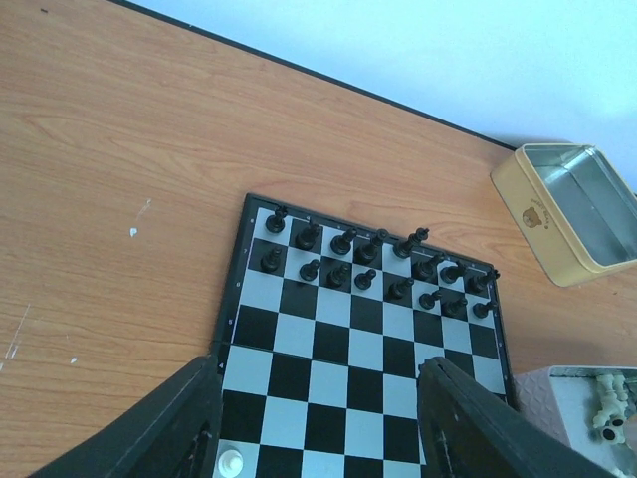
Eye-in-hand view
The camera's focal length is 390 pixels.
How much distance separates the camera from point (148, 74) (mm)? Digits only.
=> 412
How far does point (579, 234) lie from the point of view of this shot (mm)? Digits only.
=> 548
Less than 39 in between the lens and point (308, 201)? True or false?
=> True
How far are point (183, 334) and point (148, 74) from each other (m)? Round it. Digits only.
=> 0.28
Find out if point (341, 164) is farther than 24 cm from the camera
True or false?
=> True
